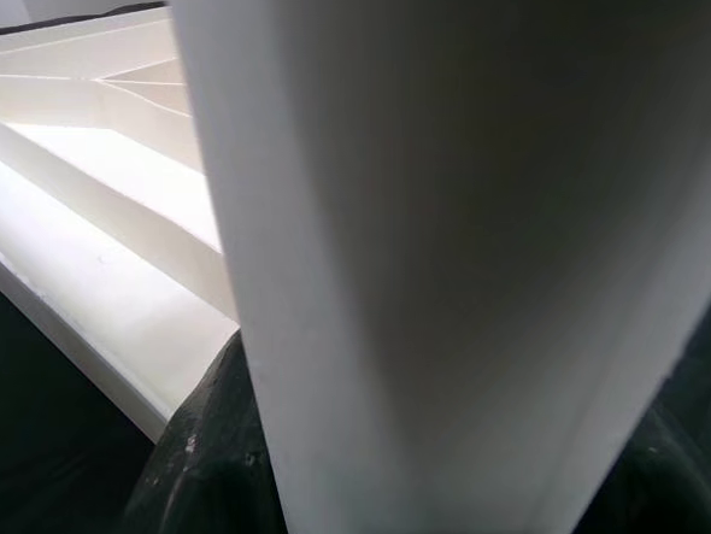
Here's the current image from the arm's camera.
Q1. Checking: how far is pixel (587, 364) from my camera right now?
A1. about 2.3 inches

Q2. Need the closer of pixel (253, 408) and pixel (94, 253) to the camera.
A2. pixel (253, 408)

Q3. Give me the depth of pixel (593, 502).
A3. about 2.5 inches

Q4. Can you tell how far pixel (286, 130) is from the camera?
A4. about 2.0 inches

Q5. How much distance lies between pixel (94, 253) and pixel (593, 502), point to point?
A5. about 7.0 inches

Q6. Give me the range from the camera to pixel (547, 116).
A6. about 1.7 inches

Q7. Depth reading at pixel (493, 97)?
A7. about 1.7 inches

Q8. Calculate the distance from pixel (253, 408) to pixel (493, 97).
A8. about 1.8 inches

